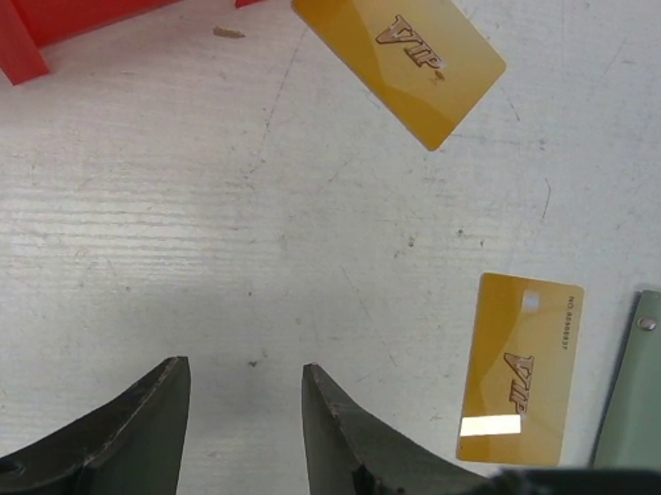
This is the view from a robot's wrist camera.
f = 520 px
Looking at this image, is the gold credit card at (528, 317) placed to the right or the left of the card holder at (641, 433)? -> Left
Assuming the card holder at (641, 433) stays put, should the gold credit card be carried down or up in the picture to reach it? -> Down
